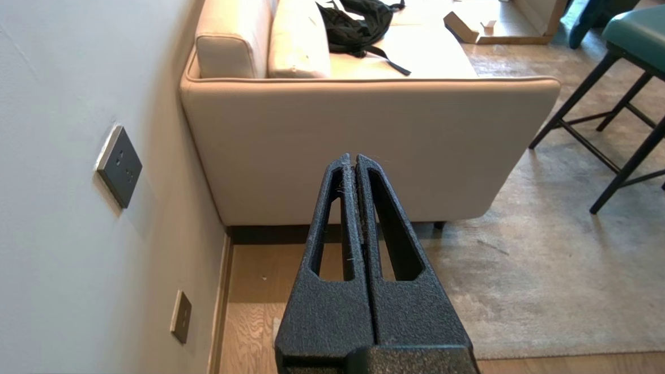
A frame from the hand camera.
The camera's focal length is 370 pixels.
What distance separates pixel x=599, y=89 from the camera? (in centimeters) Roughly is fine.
The camera is 196 cm from pixel x=599, y=89.

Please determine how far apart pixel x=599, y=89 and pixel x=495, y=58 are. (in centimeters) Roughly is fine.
approx 54 cm

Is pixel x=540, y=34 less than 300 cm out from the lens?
yep

